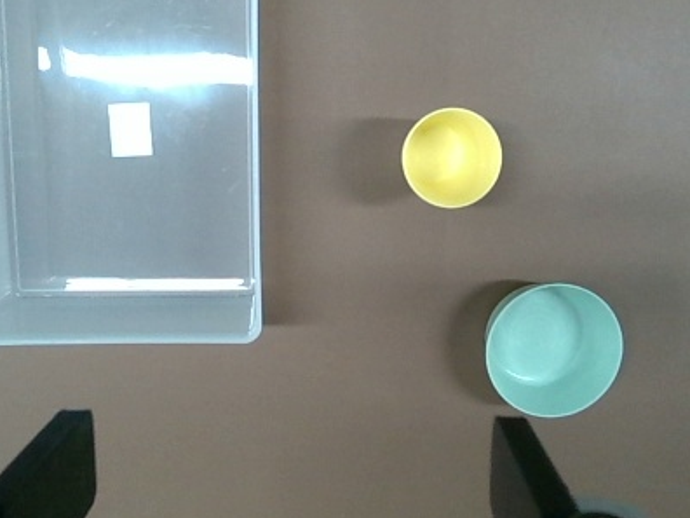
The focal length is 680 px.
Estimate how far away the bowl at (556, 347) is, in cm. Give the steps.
Actual size ~ 11.8 cm
Opposite edges: (554, 283), (554, 417)
Apparent size = 417 - 283 = 134 px
Distance from the camera = focal length * actual size / apparent size = 680 * 11.8 / 134 = 59.9 cm
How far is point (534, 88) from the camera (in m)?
0.594
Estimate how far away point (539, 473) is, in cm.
12.4
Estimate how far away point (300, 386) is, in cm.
61.8
